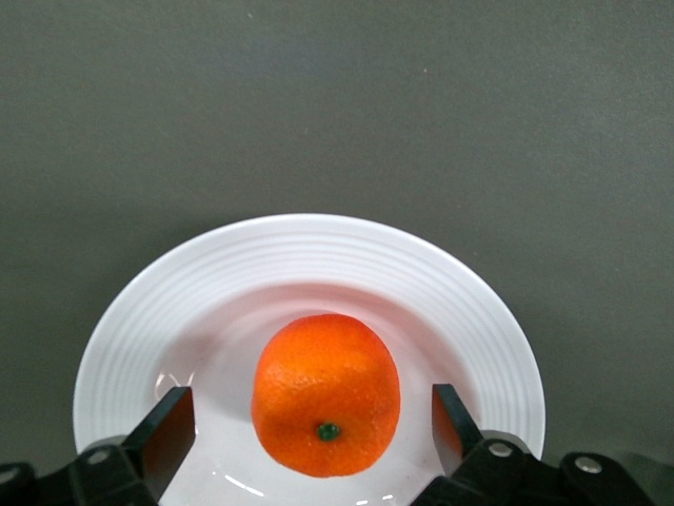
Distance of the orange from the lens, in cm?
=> 15.0 cm.
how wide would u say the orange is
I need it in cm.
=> 5.8 cm.
